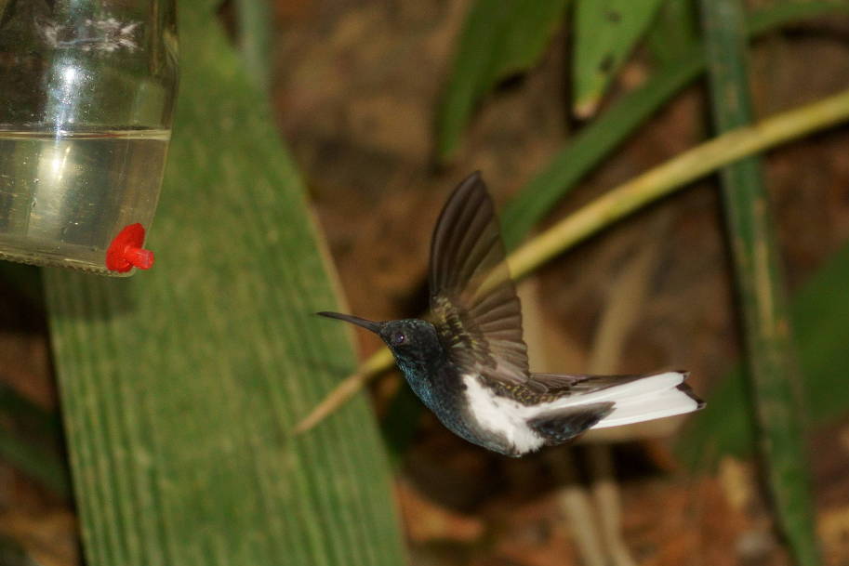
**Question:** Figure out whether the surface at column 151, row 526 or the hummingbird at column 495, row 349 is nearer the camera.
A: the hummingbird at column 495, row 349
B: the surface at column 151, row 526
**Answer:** A: the hummingbird at column 495, row 349

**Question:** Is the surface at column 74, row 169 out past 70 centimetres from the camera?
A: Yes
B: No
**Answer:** B: No

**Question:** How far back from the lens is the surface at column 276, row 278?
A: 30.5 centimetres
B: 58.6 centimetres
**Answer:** B: 58.6 centimetres

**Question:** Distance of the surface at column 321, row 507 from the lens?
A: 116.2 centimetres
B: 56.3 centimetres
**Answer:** B: 56.3 centimetres

